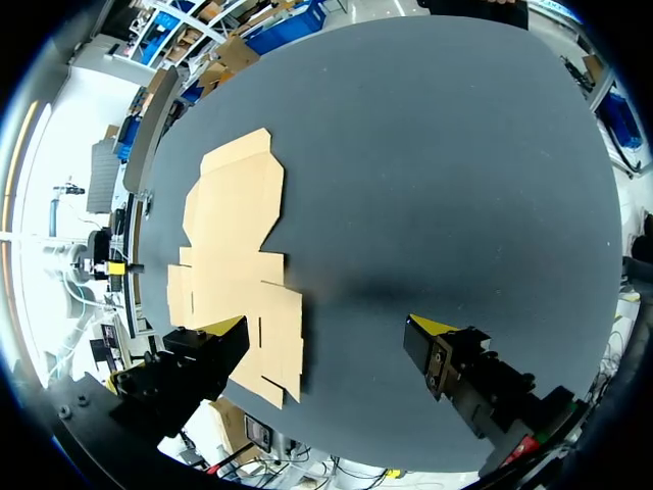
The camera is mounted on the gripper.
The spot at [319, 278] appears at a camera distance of 225 mm.
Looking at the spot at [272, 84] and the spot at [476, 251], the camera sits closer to the spot at [476, 251].
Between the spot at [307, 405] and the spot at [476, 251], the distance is 265 mm.
